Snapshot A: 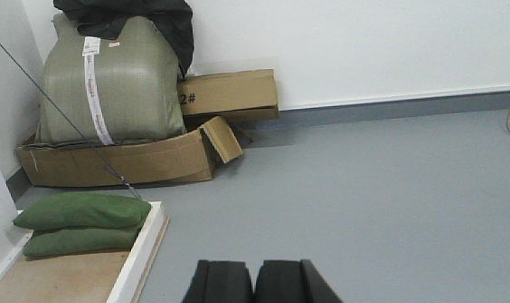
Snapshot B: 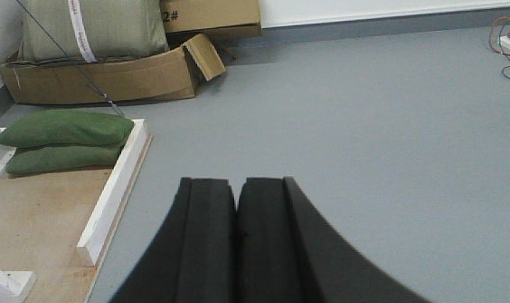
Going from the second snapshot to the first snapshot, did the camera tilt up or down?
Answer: up
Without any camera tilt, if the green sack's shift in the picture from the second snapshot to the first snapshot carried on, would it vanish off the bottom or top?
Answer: bottom
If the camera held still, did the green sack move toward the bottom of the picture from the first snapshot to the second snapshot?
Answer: no
